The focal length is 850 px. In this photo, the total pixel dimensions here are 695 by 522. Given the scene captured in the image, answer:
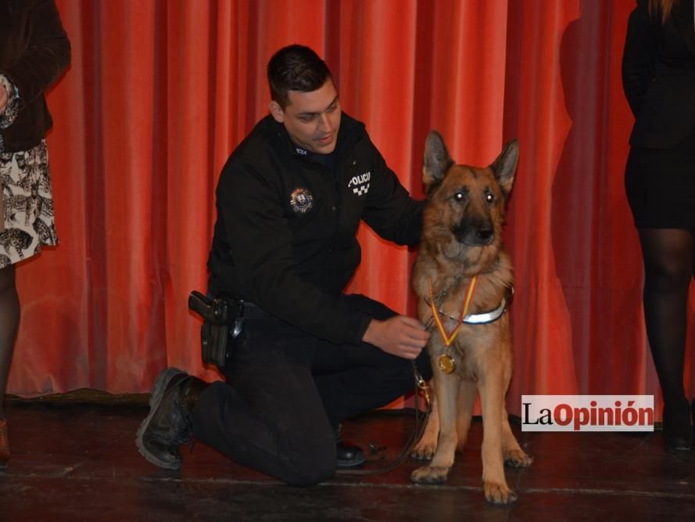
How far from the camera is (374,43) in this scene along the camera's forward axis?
3.90 metres

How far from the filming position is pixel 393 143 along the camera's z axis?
396 cm

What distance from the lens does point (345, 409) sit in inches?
123

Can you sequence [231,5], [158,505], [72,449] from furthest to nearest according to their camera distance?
[231,5] > [72,449] > [158,505]

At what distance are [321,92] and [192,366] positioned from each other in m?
1.90

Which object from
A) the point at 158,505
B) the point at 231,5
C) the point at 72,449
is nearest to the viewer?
the point at 158,505

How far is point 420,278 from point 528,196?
114cm

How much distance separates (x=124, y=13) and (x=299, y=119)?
1824 millimetres

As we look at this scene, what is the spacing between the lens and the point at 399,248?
13.2 ft

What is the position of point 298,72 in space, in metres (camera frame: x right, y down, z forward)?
(-0.15, -0.59, 2.68)

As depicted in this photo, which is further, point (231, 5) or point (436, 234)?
point (231, 5)

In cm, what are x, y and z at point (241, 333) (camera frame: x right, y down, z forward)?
(-37, 25, 298)

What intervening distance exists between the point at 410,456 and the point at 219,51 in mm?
2082

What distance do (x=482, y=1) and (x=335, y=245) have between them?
4.98 feet

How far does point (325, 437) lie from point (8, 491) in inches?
41.8

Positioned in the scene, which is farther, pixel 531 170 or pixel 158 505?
pixel 531 170

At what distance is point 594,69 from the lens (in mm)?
3846

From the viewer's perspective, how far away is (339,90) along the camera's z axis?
159 inches

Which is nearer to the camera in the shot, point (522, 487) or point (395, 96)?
point (522, 487)

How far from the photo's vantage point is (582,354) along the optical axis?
392 cm

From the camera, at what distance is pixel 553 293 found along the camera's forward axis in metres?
3.93

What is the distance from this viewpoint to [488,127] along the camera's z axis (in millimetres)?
3878

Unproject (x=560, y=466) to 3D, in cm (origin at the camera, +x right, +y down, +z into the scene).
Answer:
(80, 77, 319)
